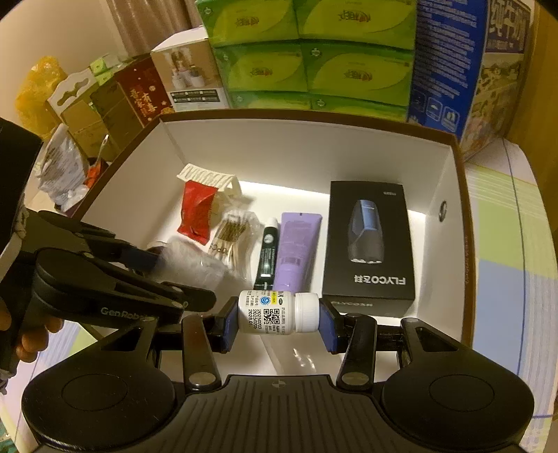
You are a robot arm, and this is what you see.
Operator: Is the surface at column 446, row 419 or is the pill bottle located at column 277, row 313 the farther one from the camera?
Robot: the pill bottle located at column 277, row 313
Operator: Check: the surface at column 138, row 98 nearer than 100 cm to camera?
Robot: yes
Operator: What depth does the camera see the surface at column 474, row 220 at? In centimetres, please.
Robot: 26.4 cm
